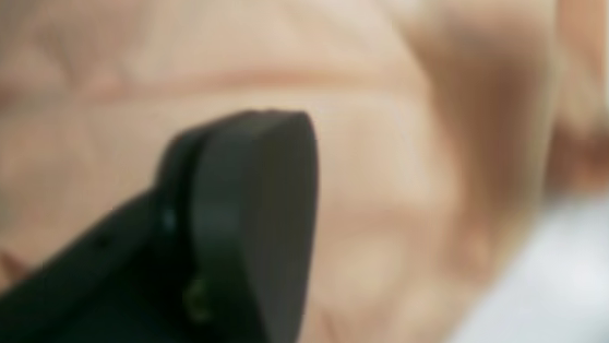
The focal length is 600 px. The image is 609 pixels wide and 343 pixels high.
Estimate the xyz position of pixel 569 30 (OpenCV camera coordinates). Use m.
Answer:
(0.076, -0.042, 0.162)

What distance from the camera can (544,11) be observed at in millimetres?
166

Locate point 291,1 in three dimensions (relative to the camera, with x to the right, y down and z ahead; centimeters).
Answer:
(-0.3, -6.6, 24.3)

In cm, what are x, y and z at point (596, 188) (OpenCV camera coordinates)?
(8.4, 0.5, 16.0)

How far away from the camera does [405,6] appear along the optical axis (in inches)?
7.97

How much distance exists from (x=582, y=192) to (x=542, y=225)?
0.016 meters

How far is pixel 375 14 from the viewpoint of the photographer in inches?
8.41

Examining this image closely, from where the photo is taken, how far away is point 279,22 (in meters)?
0.244

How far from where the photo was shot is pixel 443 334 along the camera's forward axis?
19.8 cm

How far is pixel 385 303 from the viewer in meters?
0.212

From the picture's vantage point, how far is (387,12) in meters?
0.209

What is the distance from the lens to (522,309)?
6.98 inches

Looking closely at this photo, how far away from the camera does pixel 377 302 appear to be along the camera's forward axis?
214 millimetres
